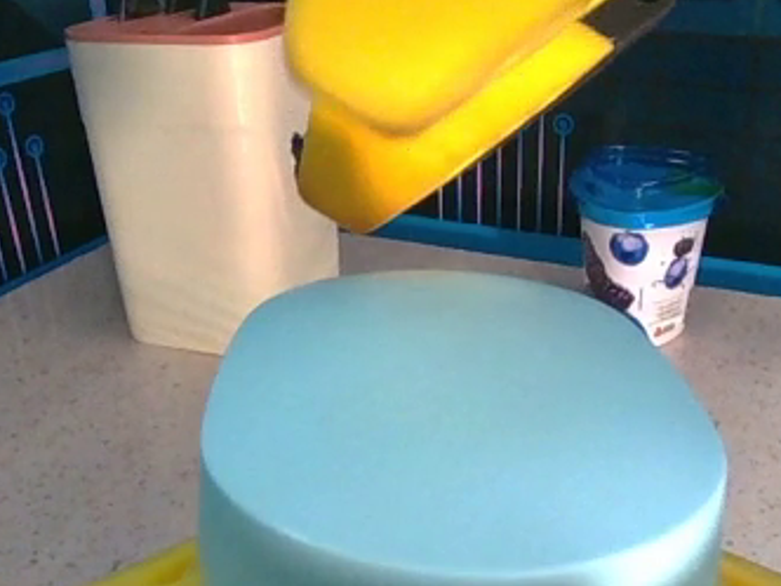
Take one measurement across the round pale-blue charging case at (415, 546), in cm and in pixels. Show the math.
Real size ≈ 3.6 cm
Edges: (202, 541), (719, 555)
Apparent size = √((719 − 202)² + (555 − 541)²) = 517 px
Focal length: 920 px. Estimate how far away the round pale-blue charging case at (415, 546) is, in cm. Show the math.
Distance from the camera = focal length × real size / apparent size = 920 × 3.6 / 517 = 6.4 cm
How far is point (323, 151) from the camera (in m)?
0.16
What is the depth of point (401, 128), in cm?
8.4
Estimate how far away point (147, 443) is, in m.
0.50
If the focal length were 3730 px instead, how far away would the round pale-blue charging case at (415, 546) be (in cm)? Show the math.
Distance from the camera = focal length × real size / apparent size = 3730 × 3.6 / 517 = 26.0 cm
